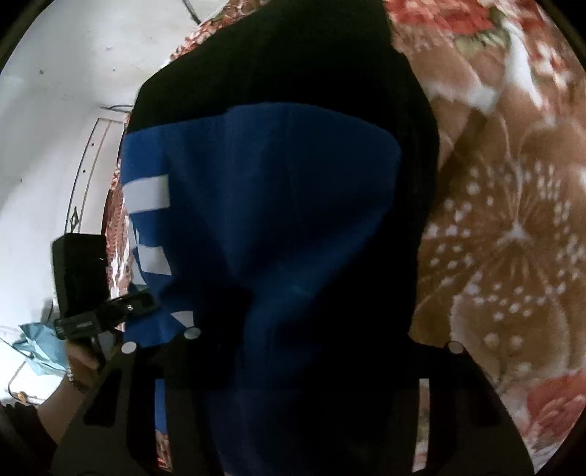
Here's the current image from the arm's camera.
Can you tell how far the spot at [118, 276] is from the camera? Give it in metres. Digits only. 0.549
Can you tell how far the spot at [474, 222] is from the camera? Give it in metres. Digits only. 0.098
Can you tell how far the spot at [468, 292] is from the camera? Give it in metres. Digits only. 0.098
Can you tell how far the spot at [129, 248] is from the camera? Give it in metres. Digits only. 0.491
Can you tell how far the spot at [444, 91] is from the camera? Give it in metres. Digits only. 0.115
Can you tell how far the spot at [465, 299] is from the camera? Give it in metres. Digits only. 0.099
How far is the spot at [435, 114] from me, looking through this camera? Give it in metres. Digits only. 0.121
